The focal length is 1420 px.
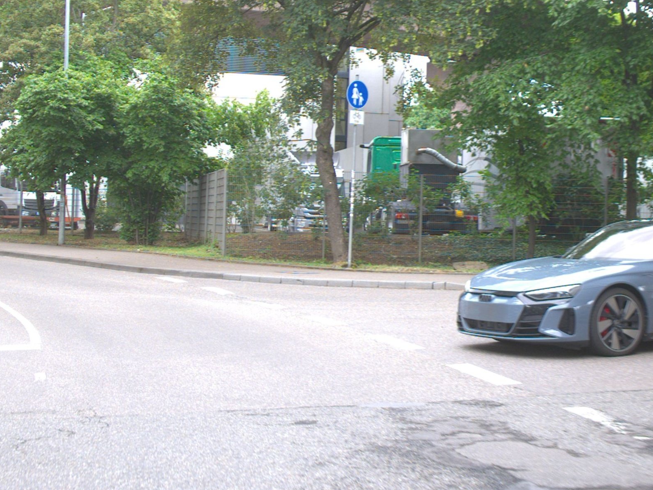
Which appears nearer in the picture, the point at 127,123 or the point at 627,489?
the point at 627,489

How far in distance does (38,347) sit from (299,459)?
7.79 metres

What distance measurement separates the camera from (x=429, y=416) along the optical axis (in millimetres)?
10626

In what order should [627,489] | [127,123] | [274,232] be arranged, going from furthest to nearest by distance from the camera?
[127,123]
[274,232]
[627,489]

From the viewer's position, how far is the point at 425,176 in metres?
38.0

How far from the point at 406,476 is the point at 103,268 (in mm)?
24417

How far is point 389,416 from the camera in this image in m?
10.7

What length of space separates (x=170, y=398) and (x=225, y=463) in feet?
10.5

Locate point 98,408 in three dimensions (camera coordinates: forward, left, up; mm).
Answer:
(11125, 1788, -1271)

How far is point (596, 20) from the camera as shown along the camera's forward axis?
95.6ft

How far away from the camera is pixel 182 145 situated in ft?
130

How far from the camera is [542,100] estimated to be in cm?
2909

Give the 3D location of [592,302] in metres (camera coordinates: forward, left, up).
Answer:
(14.12, -2.66, -0.57)

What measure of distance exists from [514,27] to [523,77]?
2199 millimetres

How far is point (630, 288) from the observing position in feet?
48.2

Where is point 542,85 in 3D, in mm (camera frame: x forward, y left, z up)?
(29480, -4489, 3290)

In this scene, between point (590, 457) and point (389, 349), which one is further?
point (389, 349)

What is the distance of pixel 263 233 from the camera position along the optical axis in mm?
37207

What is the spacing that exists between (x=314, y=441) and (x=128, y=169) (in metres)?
31.5

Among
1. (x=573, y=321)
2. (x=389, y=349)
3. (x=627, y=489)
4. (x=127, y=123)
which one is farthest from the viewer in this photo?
(x=127, y=123)

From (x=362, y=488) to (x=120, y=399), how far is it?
4328 mm

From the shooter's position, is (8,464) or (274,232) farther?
(274,232)

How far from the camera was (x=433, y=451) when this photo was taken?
9.12 meters
